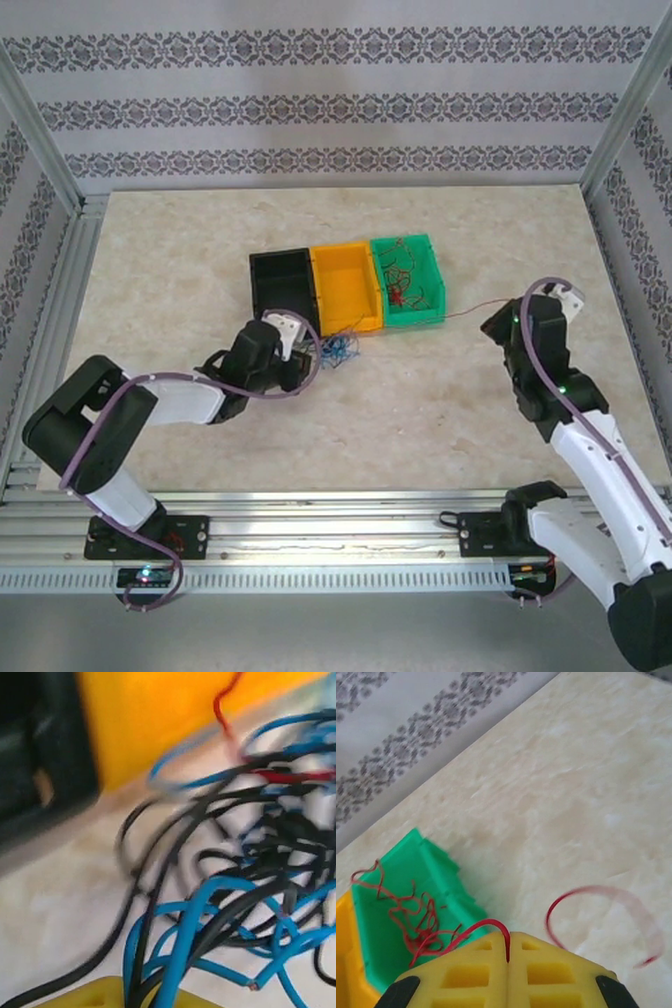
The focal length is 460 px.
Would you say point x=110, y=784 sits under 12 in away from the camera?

Yes.

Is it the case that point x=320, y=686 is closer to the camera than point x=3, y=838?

No.

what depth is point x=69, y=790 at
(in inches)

From the viewpoint of this photo, point x=69, y=790 is 4.3 in away.

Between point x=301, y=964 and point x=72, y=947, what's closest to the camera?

For point x=301, y=964 versus point x=72, y=947, closer to the camera is point x=72, y=947.

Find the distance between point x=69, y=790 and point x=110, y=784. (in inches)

The estimated distance from point x=110, y=784 to point x=69, y=790 is 0.5 in.

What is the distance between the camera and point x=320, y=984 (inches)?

The camera sees point x=320, y=984 at a depth of 6.0 in.

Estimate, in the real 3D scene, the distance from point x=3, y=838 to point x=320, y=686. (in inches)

Taking depth into account, point x=3, y=838 and point x=320, y=686 are 6.7 in apart.

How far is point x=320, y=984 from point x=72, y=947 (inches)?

The distance separating point x=320, y=984 and point x=72, y=947 is roughly 3.2 in.

